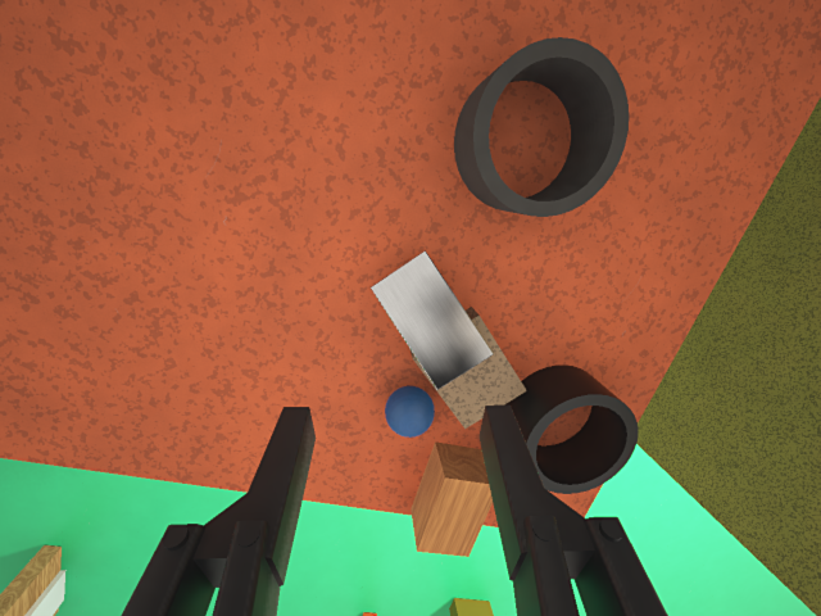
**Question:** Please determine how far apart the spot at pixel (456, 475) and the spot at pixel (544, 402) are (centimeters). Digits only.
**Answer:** 9

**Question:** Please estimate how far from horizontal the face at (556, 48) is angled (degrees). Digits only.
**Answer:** 0

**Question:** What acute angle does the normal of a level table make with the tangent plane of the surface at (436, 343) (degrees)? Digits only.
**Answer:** 68

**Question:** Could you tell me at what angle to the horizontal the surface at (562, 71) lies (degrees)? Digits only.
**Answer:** 90

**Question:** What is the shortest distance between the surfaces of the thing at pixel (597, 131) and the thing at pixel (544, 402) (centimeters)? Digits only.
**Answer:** 14

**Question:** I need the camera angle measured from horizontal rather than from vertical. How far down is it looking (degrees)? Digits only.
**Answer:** 70

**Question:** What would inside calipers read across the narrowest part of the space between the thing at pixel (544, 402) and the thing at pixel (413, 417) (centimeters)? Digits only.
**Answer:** 7

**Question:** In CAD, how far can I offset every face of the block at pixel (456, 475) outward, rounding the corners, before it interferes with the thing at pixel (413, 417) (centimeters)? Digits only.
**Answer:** 3

